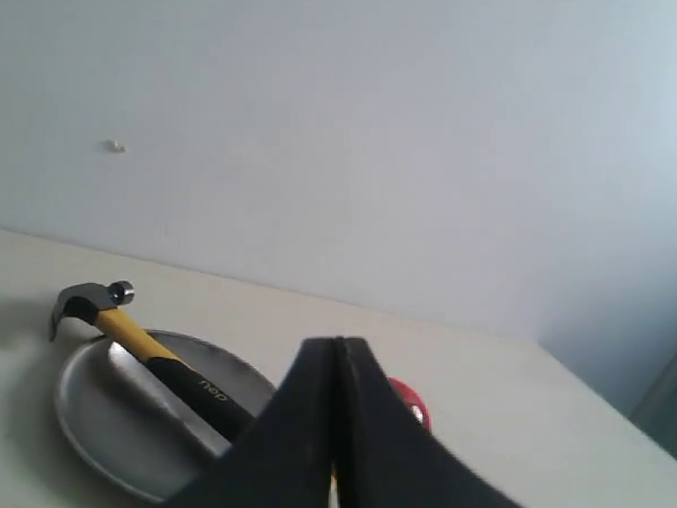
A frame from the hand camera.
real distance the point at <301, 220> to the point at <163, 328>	24 centimetres
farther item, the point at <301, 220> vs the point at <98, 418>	the point at <301, 220>
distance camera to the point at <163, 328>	57 centimetres
